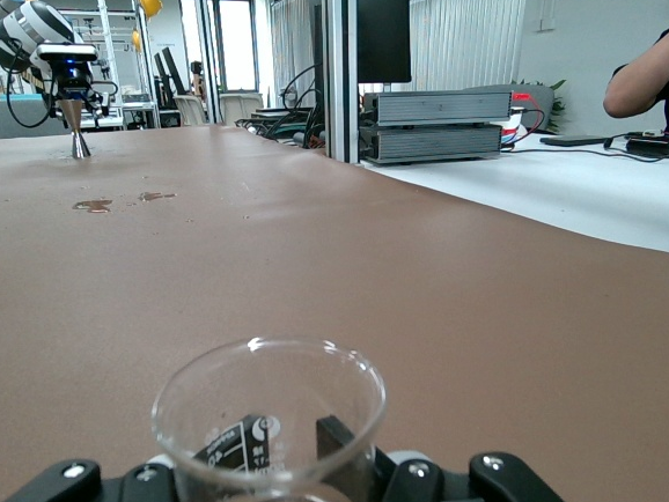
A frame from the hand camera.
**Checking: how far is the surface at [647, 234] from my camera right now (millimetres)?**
Around 413 millimetres

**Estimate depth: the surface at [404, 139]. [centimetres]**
Around 78.9 centimetres

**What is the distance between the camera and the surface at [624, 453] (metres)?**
Around 0.155 metres

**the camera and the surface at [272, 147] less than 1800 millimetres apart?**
Yep

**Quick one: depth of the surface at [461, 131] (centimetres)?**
Around 80.9 centimetres

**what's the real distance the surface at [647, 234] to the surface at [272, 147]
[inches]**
Around 29.7 inches

